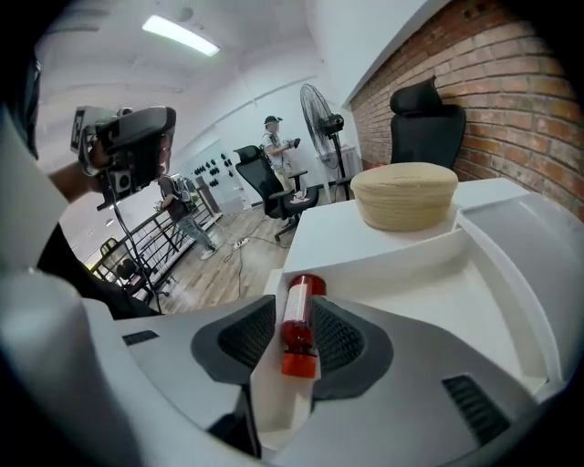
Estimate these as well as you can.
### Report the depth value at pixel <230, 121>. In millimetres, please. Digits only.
2320

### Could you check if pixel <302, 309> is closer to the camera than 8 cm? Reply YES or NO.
NO

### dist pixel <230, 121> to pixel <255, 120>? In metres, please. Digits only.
0.60

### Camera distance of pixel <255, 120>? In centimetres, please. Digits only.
227

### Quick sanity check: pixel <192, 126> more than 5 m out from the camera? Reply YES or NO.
NO

